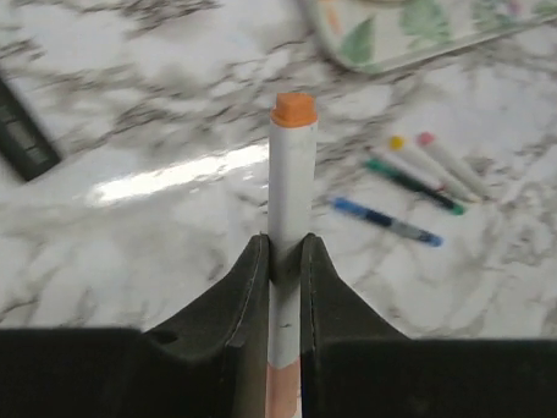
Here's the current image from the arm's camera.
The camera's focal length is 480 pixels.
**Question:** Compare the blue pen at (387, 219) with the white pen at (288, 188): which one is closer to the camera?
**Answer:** white pen

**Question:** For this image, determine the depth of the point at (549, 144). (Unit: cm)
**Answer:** 52.5

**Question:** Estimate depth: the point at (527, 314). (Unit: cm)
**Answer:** 45.9

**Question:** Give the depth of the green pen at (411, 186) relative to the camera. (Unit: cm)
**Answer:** 39.2

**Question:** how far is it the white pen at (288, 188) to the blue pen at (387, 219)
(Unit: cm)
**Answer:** 25.3

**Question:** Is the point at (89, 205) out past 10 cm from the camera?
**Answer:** Yes

